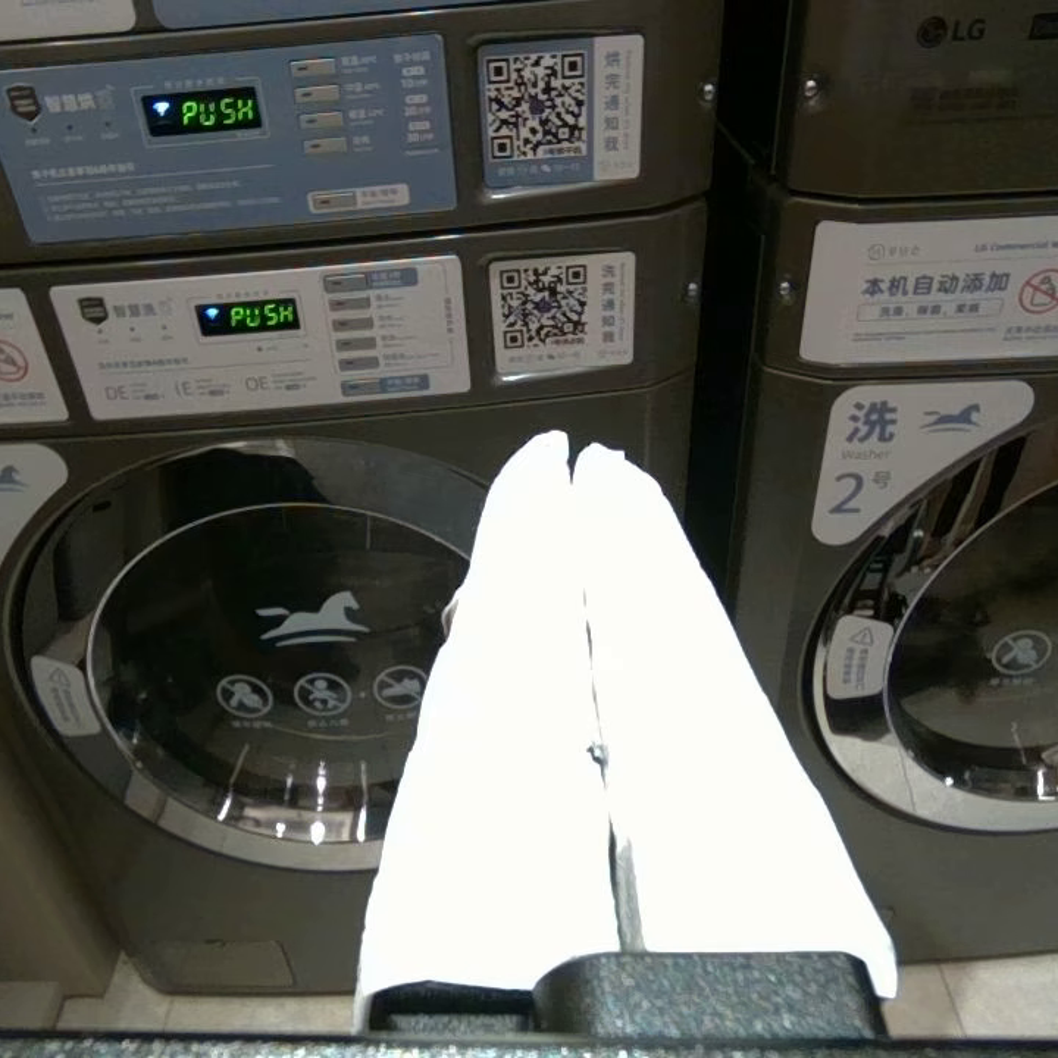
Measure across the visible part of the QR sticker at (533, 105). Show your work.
Actual size ~ 6.4 cm
Opposite edges: (487, 108), (588, 103)
Apparent size = sqrt((588 - 487)**2 + (108 - 103)**2) = 101 px
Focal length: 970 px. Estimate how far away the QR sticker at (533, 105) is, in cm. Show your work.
Depth = focal length * actual size / apparent size = 970 * 6.4 / 101 = 61.5 cm
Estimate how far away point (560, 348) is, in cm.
70.6
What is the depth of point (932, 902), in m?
1.132
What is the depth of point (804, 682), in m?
0.916
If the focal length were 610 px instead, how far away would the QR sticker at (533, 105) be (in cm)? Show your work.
Depth = focal length * actual size / apparent size = 610 * 6.4 / 101 = 38.7 cm
